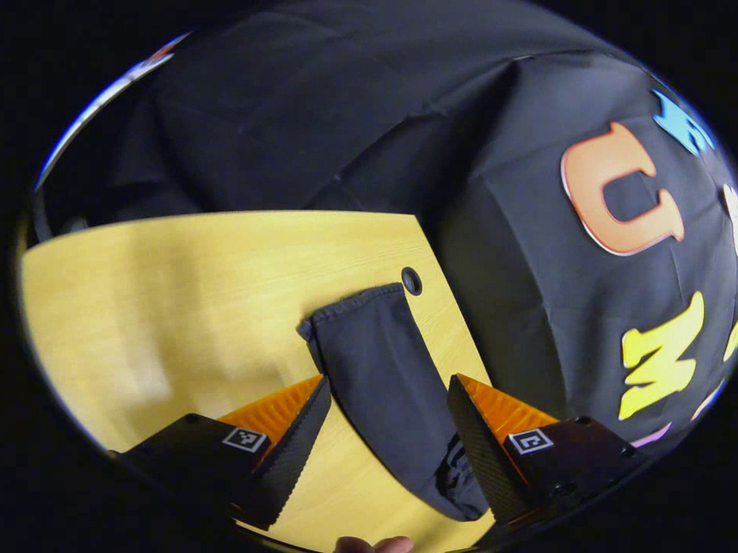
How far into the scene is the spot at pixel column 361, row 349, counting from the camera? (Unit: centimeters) 27.4 centimeters.
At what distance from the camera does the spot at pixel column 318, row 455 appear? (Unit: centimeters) 18.4 centimeters.
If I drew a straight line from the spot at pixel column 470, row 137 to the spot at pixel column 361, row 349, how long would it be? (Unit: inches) 21.4 inches.
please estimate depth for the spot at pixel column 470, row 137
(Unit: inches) 17.5 inches.
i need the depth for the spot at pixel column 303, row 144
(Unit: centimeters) 52.5 centimeters.
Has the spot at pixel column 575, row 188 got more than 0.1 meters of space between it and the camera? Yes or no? Yes.
